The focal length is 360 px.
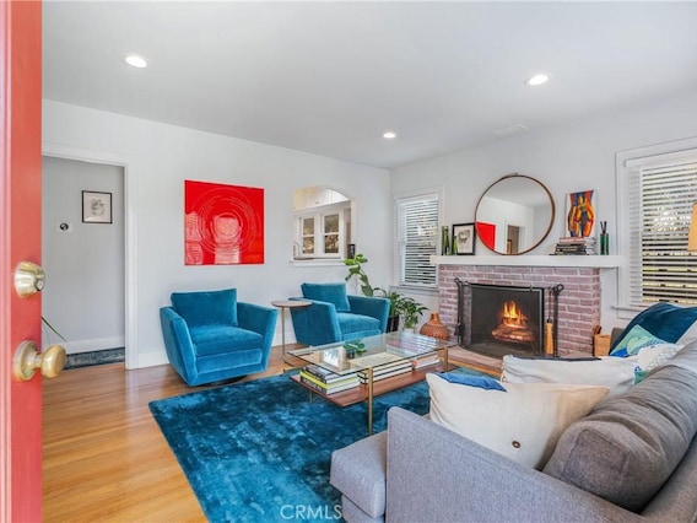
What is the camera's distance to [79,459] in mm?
1925

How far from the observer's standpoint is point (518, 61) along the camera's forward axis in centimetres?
255

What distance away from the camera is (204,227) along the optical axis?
3.88 m

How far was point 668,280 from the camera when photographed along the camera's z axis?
321 centimetres

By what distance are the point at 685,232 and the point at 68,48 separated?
4798 millimetres

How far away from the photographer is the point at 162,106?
10.5ft

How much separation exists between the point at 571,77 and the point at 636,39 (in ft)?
1.60

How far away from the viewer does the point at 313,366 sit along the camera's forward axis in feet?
8.18

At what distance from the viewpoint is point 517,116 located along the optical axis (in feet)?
11.5

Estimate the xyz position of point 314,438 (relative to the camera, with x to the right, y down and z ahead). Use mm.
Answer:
(-205, 1056, 2167)

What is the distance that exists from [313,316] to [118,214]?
8.89ft

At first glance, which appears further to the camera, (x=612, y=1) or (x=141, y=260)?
(x=141, y=260)

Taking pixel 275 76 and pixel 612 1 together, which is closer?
pixel 612 1

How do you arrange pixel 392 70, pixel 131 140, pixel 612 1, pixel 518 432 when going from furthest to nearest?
pixel 131 140
pixel 392 70
pixel 612 1
pixel 518 432

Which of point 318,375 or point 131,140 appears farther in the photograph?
point 131,140

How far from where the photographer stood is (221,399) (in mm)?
2730

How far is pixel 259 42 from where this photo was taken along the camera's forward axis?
226 cm

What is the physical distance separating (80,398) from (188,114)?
259cm

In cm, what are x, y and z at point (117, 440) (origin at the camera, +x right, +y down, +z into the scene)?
(-140, 107, 214)

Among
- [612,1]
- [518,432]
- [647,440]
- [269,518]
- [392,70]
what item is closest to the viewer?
[647,440]

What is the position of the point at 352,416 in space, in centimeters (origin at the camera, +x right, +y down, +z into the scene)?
(2, 106, 249)

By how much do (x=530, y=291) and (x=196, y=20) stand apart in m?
3.75

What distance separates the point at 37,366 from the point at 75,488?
1.70m
